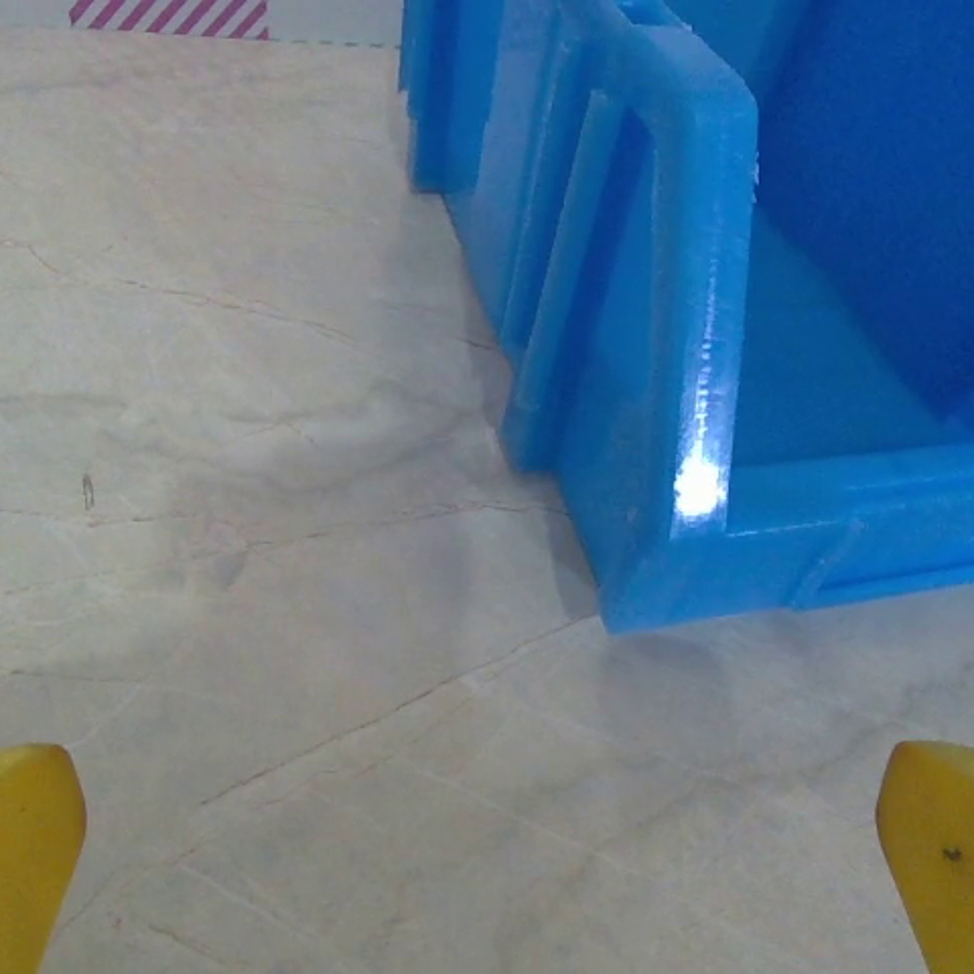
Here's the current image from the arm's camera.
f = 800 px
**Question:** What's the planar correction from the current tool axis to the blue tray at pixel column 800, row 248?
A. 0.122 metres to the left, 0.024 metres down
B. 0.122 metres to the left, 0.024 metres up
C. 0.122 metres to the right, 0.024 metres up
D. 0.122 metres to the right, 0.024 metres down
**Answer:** C.

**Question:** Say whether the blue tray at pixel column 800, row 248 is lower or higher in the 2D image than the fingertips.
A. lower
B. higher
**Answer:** B.

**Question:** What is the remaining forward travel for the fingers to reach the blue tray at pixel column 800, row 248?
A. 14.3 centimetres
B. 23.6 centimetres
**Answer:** B.

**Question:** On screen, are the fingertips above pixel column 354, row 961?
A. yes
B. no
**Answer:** A.

